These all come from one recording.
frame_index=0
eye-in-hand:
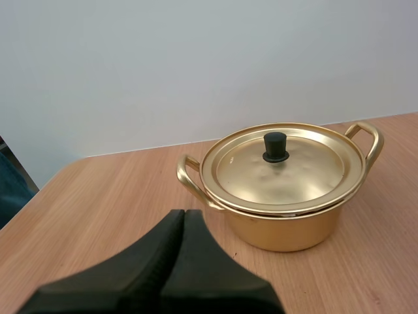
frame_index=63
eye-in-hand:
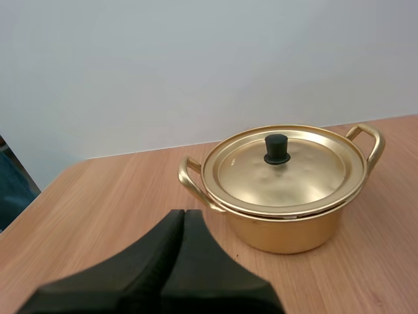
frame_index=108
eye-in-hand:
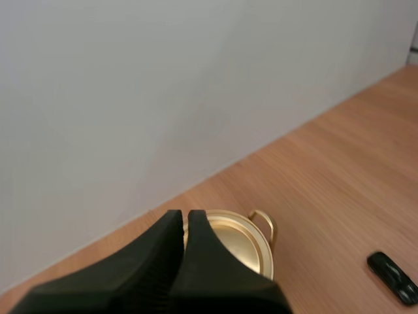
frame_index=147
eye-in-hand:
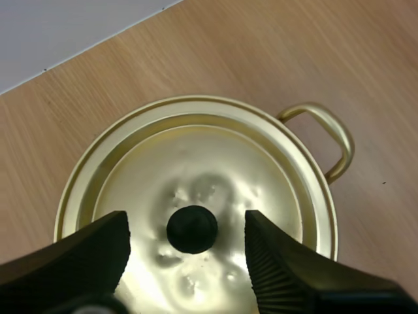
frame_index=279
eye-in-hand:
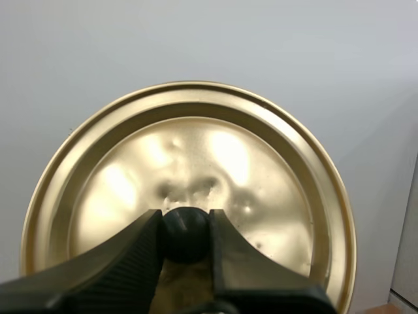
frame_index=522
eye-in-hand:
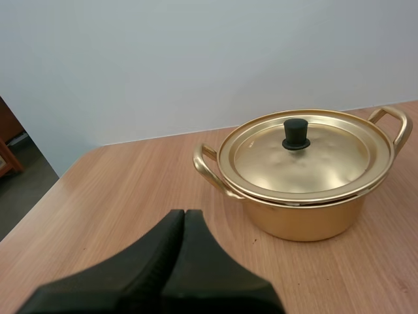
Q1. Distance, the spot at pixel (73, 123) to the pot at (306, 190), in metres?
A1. 0.479

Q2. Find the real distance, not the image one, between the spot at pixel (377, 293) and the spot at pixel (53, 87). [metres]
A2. 0.562

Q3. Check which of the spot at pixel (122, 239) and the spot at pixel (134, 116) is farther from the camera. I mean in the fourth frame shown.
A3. spot at pixel (134, 116)

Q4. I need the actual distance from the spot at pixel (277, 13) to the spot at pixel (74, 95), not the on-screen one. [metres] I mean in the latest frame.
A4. 0.387

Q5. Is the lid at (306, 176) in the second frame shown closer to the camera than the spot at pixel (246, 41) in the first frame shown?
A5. yep

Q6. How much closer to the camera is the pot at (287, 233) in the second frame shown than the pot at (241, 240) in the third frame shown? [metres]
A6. 0.131

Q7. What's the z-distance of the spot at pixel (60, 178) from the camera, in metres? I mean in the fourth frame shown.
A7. 0.235

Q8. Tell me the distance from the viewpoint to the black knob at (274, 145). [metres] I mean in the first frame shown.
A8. 0.257

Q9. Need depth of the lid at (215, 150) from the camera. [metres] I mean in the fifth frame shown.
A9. 0.157

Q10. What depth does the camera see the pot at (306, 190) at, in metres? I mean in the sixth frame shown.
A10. 0.216

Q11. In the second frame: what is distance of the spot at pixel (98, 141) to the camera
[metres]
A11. 0.510

